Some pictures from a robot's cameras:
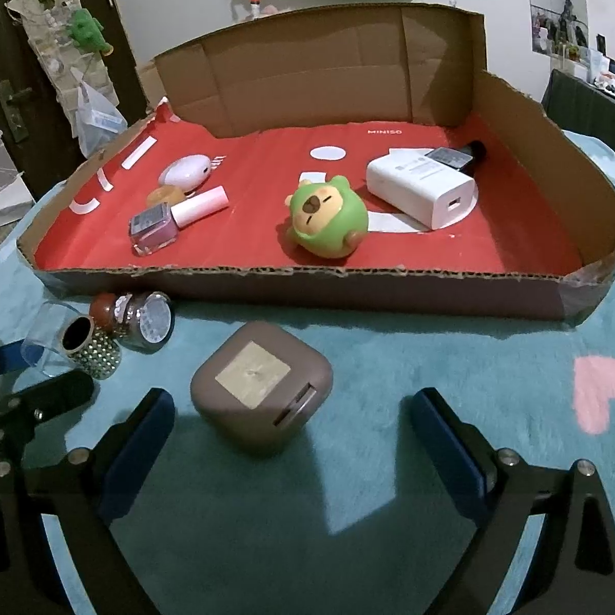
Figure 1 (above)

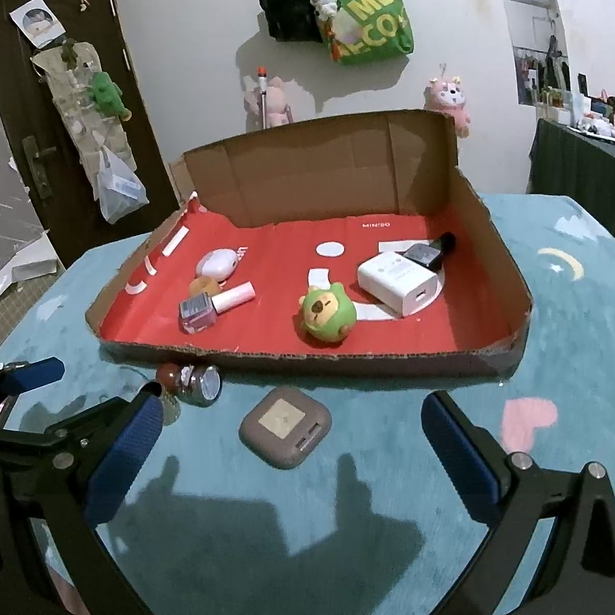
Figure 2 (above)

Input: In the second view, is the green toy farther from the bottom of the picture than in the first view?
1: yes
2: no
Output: 2
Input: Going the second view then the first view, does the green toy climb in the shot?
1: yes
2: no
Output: 1
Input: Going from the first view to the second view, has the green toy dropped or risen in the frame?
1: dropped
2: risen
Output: 1
